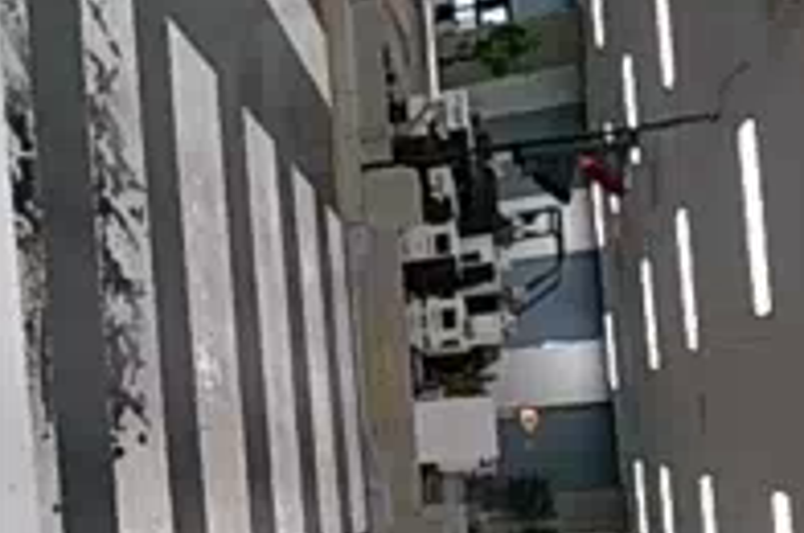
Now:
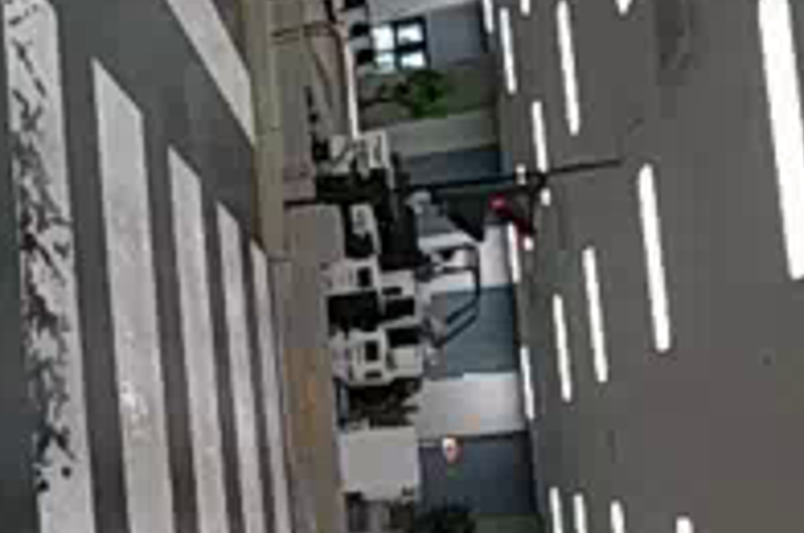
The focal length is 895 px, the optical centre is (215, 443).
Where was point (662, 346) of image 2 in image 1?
[761, 311]
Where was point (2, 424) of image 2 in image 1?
[78, 390]
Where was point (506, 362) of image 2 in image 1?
[589, 330]
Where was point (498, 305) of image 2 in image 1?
[582, 270]
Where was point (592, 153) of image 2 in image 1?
[687, 107]
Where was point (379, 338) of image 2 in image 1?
[457, 305]
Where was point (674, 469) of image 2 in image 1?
[774, 441]
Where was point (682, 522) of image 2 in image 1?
[780, 497]
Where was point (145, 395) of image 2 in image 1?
[220, 362]
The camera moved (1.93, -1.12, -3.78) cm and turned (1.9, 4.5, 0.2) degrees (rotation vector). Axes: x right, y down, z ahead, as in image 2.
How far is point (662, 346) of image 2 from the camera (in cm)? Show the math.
Same point in image 1: (761, 311)
Lens distortion: small
With the camera's turn undone = (761, 311) rotated by (-1.9, -4.5, -0.2) degrees = (666, 344)
Parallax in x = 666 - 662 = 4 px, too small to triangulate
Depth by eye ~ 616.1 cm
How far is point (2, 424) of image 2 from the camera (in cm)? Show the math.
Same point in image 1: (78, 390)
Lens distortion: small
With the camera's turn undone = (78, 390) rotated by (-1.9, -4.5, -0.2) degrees = (5, 420)
Parallax in y = 420 - 424 = -4 px, too small to triangulate
Depth by eye ~ 239.9 cm
